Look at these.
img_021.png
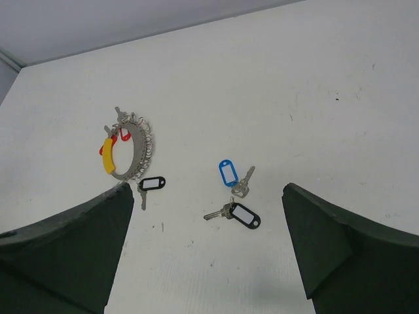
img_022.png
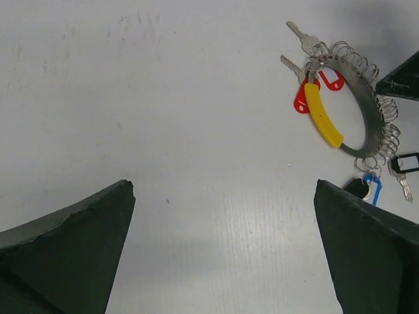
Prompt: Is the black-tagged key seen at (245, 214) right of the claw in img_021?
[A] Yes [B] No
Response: A

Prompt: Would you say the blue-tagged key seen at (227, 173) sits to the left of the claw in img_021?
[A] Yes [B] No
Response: B

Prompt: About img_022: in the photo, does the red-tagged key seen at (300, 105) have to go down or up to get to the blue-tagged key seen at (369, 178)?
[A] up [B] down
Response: B

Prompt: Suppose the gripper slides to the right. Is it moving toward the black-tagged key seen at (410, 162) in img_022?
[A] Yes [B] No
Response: A

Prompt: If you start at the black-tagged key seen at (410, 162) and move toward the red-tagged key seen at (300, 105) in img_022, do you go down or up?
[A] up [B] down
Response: A

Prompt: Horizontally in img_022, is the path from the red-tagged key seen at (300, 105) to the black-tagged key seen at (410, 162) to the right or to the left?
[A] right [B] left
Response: A

